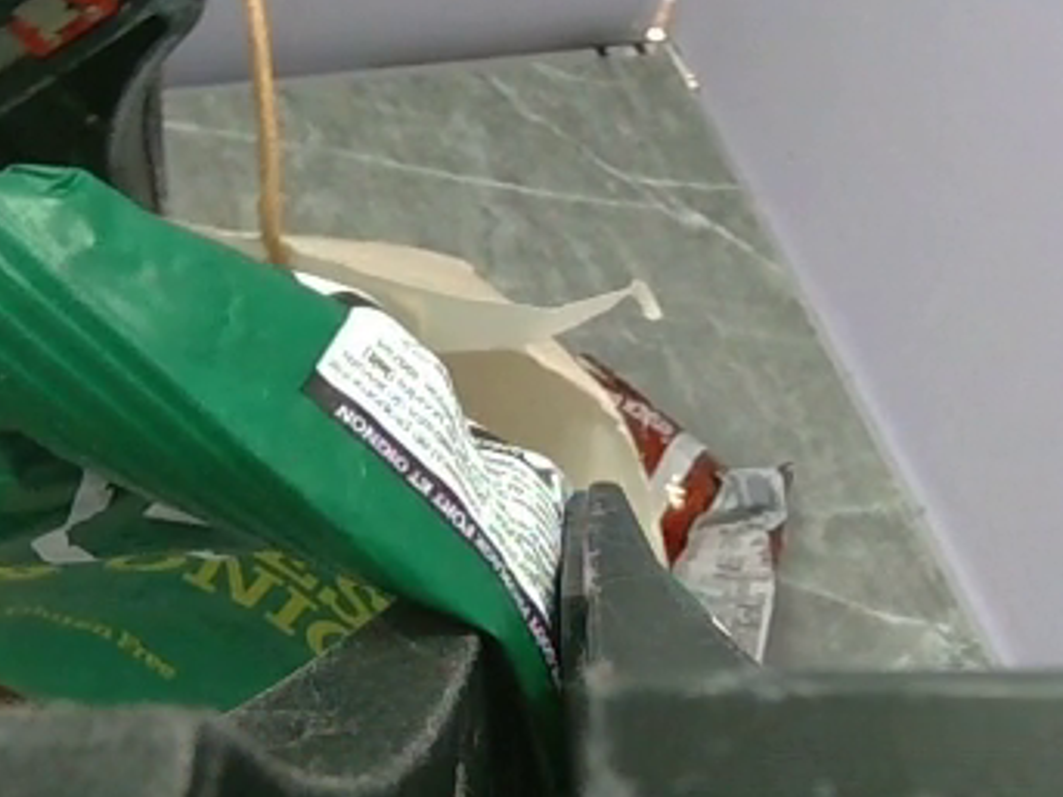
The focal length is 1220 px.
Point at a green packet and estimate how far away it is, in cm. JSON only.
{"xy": [255, 401], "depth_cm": 9.0}
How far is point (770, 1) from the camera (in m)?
0.742
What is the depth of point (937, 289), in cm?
66.4
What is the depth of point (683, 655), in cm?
8.8
